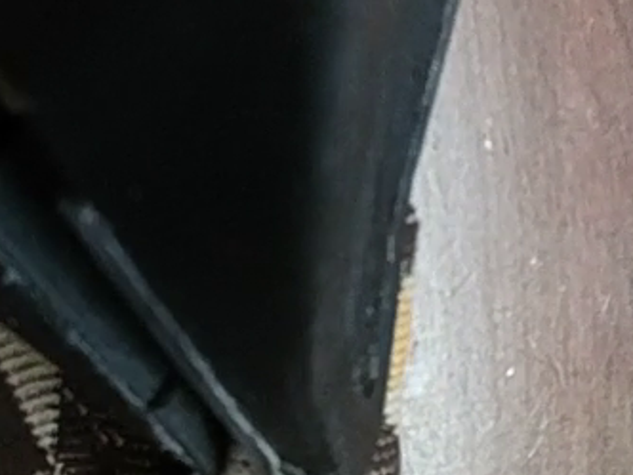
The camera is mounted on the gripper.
Input: Is the point at (420, 458) more in the foreground than the point at (319, 289)? (yes/no)
Output: no
Input: how far is the point at (420, 458) from the point at (126, 386) in real life
Give it in m. Tell me briefly.
Output: roughly 0.071 meters
Input: For the point at (540, 16) and the point at (126, 386), whose distance to the camera is larger? Tell me briefly.
Output: Probably the point at (540, 16).
Input: Depth of the point at (233, 443) from the viewer in m? Tell me briefly.
Output: Close to 0.067 meters.
Input: Which has the lower depth value, the point at (109, 466) or the point at (243, 351)? Tell me briefly.
Output: Closer: the point at (243, 351)
Input: Estimate the true distance between the point at (109, 466) and the point at (540, 16). Give it in m. Answer in a sentence.
Output: That's roughly 0.111 meters.
